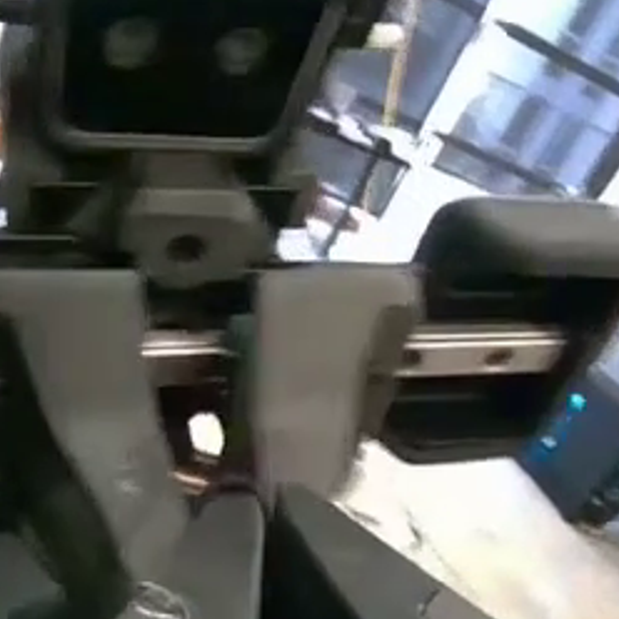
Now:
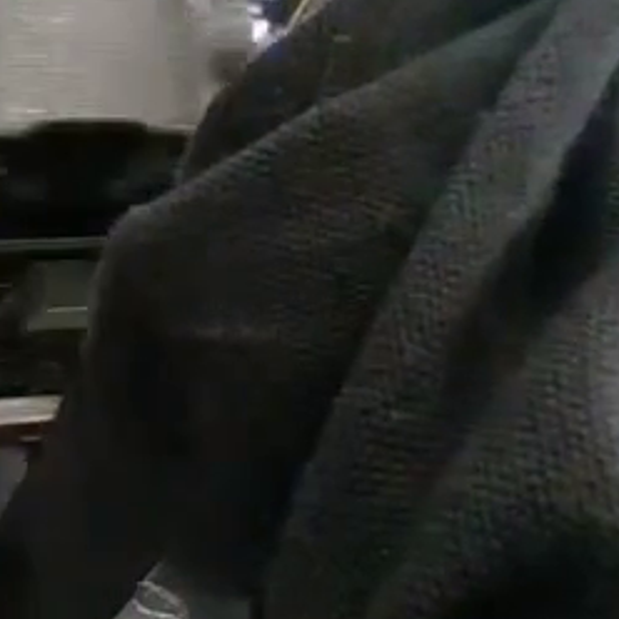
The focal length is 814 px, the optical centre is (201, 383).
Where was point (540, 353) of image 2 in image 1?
moved
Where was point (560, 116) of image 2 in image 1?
moved
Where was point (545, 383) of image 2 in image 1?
moved
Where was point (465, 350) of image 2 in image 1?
moved
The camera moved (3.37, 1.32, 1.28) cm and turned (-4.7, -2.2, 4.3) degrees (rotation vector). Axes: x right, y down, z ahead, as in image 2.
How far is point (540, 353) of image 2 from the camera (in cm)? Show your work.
In image 1: it moved, so can't triangulate
Depth ≈ 6.5 cm
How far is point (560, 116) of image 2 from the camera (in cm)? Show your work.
In image 1: it moved, so can't triangulate
Depth ≈ 6.7 cm
